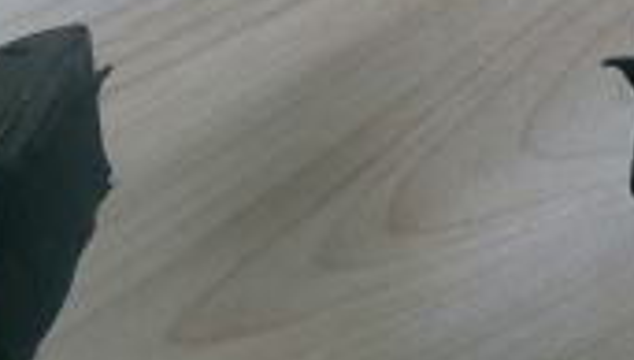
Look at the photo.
Tell me the distance from the camera to the spot at (216, 350). (in centimeters) Digits only.
Answer: 15.5
Report the depth value at the spot at (164, 168). (in centimeters) Digits only.
Answer: 15.2
What's the depth to the spot at (224, 165) (centimeters)? Digits only.
Answer: 15.3
